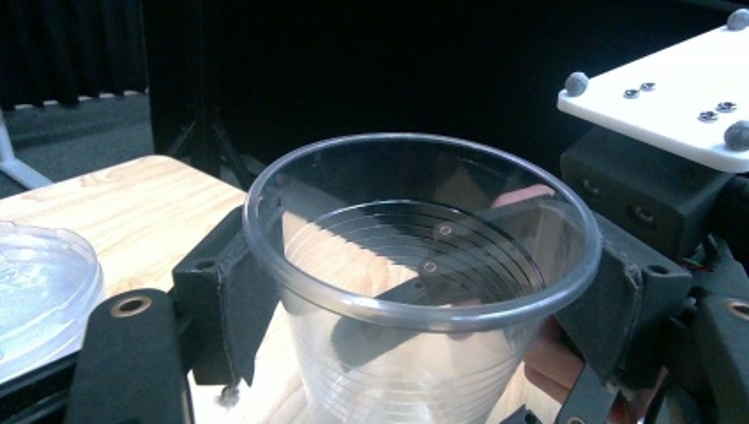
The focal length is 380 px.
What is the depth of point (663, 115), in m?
0.118
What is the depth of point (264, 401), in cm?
26.5
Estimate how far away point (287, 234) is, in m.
0.098
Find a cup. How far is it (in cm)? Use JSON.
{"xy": [424, 242], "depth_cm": 14.0}
